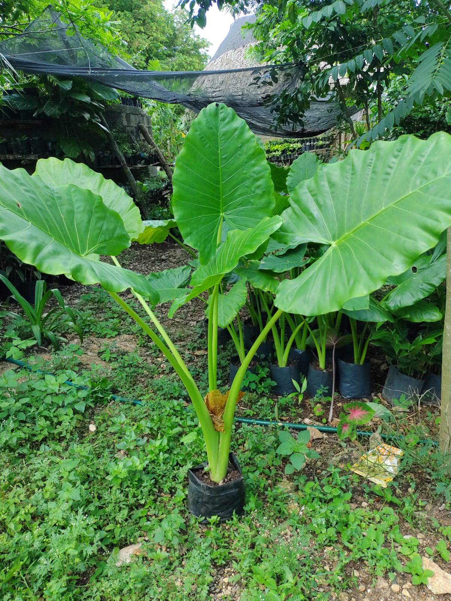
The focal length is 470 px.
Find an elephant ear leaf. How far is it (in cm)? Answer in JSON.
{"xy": [220, 180], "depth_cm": 164.9}
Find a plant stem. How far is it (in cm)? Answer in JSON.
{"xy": [233, 402], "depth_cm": 160.5}
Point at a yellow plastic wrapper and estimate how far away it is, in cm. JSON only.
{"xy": [379, 464], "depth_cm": 174.5}
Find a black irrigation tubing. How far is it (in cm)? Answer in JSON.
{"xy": [239, 420], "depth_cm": 210.6}
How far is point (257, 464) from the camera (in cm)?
183.1
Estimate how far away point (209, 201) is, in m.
1.68
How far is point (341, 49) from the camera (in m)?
3.03
